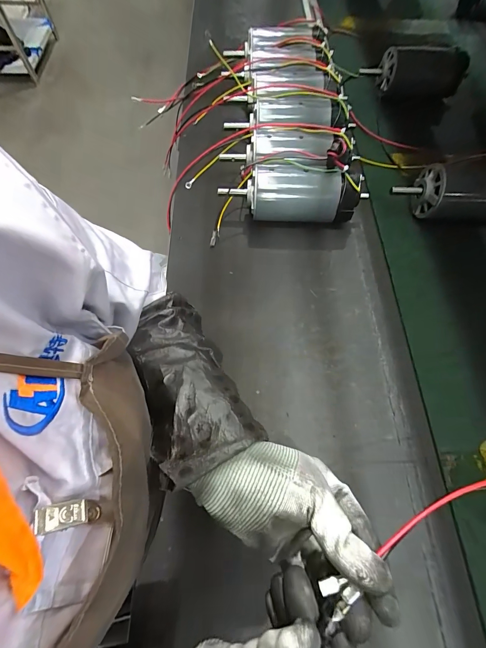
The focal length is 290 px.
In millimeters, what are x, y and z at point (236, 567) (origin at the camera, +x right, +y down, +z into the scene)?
(-7, 254, 305)

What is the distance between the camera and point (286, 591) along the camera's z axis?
201mm

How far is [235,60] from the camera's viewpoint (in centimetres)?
64.8

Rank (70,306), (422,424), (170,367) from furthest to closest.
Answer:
(422,424), (170,367), (70,306)

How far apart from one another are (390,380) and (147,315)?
0.314 m

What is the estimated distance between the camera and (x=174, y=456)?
0.698ft

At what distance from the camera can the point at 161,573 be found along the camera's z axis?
0.302 metres

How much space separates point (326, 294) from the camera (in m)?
0.438

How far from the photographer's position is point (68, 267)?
0.481 feet

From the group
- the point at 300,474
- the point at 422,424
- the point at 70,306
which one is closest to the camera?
the point at 70,306

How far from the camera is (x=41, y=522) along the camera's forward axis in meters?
0.141

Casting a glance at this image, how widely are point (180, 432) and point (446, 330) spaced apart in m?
0.396

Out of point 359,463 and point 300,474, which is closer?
point 300,474

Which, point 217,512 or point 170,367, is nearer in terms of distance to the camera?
point 217,512

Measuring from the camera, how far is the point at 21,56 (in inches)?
69.96

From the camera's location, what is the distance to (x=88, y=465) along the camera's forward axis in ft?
0.557

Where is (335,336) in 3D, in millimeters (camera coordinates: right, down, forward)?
(129, 18, 412)

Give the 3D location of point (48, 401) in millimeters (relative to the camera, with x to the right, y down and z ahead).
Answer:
(-105, 42, 159)

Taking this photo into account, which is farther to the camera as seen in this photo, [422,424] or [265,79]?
[265,79]

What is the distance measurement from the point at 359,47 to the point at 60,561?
47.34 inches

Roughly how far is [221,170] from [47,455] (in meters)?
0.512

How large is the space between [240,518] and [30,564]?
0.121 metres

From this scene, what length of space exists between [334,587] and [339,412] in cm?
20.0
